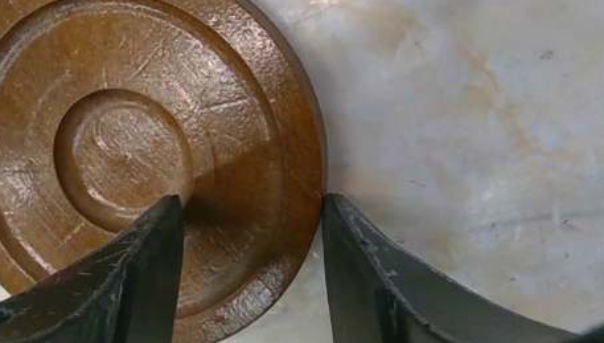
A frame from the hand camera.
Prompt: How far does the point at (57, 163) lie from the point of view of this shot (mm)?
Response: around 156 mm

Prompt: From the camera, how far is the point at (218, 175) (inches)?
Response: around 5.9 in

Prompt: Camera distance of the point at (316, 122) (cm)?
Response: around 14.2 cm

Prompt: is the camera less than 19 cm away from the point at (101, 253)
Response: yes

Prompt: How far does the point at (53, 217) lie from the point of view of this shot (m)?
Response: around 0.160 m

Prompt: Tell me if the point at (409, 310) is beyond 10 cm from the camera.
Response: no

